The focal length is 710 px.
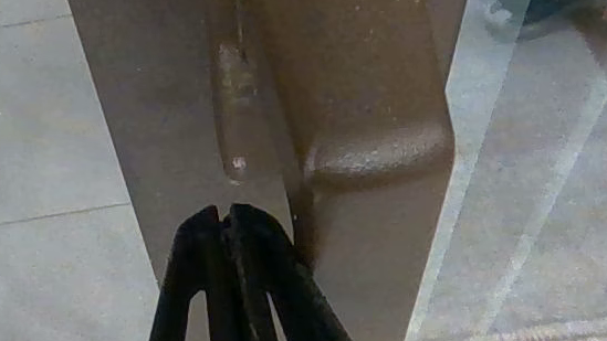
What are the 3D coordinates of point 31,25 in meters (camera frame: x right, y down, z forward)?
(-0.603, -0.324, 1.559)

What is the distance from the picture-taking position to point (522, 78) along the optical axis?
146.7cm

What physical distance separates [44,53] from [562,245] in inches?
42.62

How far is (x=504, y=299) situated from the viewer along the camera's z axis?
1207 mm

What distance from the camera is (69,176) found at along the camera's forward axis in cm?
135.2

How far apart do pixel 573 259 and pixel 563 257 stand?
16 millimetres

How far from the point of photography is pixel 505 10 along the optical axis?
1.560 metres

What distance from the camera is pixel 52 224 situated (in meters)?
1.291

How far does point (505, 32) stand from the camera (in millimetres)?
1528

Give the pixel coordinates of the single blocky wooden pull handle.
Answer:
(343, 40)

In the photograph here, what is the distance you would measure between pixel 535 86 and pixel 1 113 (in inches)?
41.51

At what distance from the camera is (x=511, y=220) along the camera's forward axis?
129.1 cm

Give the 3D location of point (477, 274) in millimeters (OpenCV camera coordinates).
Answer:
(281, 174, 1231)

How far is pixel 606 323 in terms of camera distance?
118.8 cm
